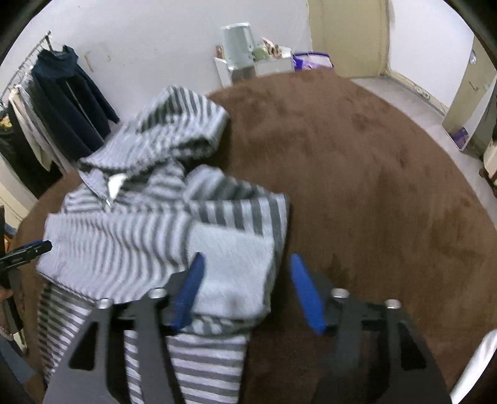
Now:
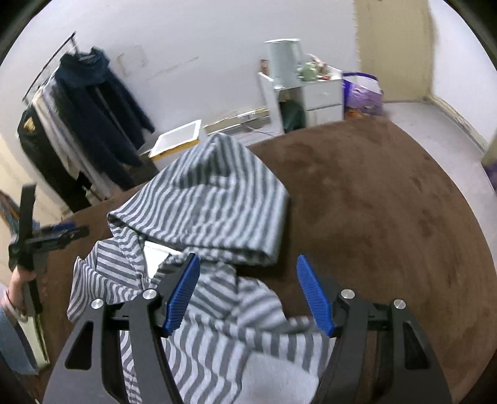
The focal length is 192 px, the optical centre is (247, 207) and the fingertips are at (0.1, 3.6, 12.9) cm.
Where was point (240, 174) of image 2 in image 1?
[190, 110]
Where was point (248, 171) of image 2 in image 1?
[196, 107]
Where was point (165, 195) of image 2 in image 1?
[128, 139]
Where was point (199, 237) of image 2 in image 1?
[155, 152]
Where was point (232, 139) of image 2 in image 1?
[184, 88]
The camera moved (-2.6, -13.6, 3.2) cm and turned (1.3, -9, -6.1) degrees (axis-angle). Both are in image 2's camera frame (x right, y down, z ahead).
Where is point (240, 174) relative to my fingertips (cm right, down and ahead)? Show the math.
In image 1: (190, 110)
Lens distortion: too large to triangulate
Depth: about 31.9 cm
Right of the camera = (x - centre x) * depth / focal length = (240 - 247) * 31.9 / 192 = -1.2 cm
Down from the camera = (y - centre y) * depth / focal length = (174 - 207) * 31.9 / 192 = -5.5 cm
Offset = (right, down, depth) - fingertips = (-1.2, -5.5, 31.9) - (0.1, 3.6, 12.9) = (-1.3, -9.1, 19.0) cm
If I closed now, would that point be between the fingertips? no
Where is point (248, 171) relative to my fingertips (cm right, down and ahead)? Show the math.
In image 1: (196, 107)
Lens distortion: too large to triangulate
Depth: about 31.2 cm
Right of the camera = (x - centre x) * depth / focal length = (248 - 247) * 31.2 / 192 = 0.2 cm
Down from the camera = (y - centre y) * depth / focal length = (171 - 207) * 31.2 / 192 = -5.9 cm
Offset = (right, down, depth) - fingertips = (0.2, -5.9, 31.2) - (0.1, 3.6, 12.9) = (0.1, -9.5, 18.3) cm
If I closed now, would that point be between the fingertips? no
